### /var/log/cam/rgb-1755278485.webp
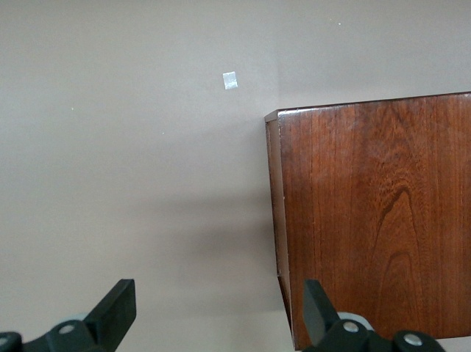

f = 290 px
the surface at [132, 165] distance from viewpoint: 22.4 in
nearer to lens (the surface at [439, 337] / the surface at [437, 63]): the surface at [439, 337]
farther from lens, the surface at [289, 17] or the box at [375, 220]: the surface at [289, 17]
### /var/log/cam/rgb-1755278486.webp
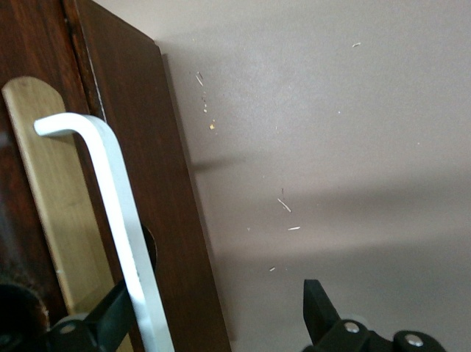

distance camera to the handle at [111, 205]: 5.0 in
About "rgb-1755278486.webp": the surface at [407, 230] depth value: 9.6 in
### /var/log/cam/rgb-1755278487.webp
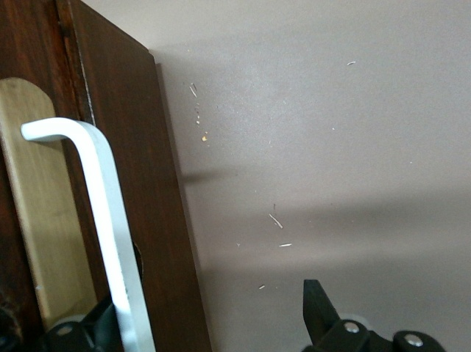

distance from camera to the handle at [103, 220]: 4.7 in
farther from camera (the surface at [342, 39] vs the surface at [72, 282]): the surface at [342, 39]
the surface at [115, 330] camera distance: 5.0 in
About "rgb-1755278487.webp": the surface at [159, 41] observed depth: 10.3 in
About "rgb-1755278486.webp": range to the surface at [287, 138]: 10.0 in
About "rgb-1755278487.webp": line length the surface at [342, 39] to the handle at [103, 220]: 8.8 in
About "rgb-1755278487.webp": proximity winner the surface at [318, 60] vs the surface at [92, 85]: the surface at [92, 85]
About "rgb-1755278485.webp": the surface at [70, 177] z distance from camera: 22.6 in
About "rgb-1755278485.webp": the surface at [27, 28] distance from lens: 20.7 in
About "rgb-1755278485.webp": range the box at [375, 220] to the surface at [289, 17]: 15.5 in
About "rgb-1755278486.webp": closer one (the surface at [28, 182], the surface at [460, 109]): the surface at [28, 182]
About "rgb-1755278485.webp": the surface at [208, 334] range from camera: 24.9 in
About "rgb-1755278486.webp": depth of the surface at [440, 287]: 9.6 in
